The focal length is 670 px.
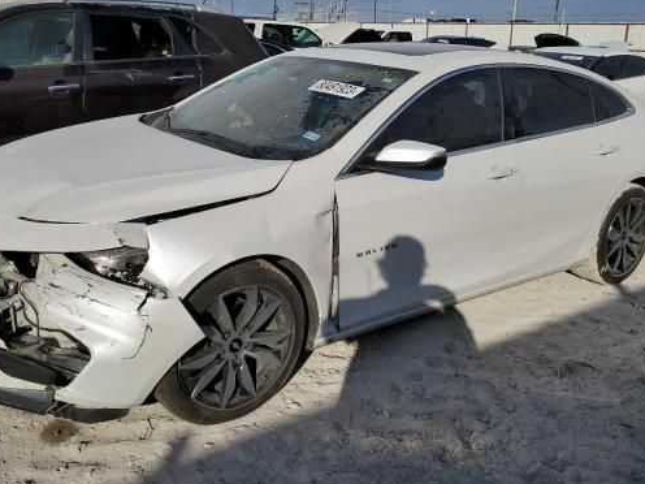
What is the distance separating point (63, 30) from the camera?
578 centimetres

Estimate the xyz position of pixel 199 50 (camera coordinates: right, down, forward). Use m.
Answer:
(-1.21, -1.88, 6.49)

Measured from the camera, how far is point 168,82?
20.4 ft

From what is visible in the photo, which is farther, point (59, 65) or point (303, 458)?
point (59, 65)

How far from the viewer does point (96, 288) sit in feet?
8.21

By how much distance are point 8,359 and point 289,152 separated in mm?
1498

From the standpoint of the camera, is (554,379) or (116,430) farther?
(554,379)

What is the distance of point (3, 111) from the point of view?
17.6ft

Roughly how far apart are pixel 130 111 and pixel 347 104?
3.25 metres

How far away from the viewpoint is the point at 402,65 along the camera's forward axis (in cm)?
363

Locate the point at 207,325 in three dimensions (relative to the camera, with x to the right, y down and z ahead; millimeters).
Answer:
(-473, 344, 2734)

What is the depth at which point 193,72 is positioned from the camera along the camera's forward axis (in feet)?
21.0

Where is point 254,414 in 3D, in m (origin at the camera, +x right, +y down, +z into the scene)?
(-0.31, 0.79, 3.07)

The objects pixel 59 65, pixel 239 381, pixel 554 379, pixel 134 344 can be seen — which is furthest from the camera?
pixel 59 65

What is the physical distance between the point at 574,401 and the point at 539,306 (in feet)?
3.82

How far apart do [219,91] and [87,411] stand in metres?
2.23

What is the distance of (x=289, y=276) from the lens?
2.98 metres

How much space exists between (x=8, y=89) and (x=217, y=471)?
408 centimetres

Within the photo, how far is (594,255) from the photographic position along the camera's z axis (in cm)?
458

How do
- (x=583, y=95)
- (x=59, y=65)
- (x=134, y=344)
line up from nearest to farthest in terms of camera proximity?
(x=134, y=344), (x=583, y=95), (x=59, y=65)

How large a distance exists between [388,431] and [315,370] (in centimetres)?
60

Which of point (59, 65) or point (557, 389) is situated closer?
point (557, 389)

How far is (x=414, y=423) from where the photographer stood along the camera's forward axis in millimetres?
3098
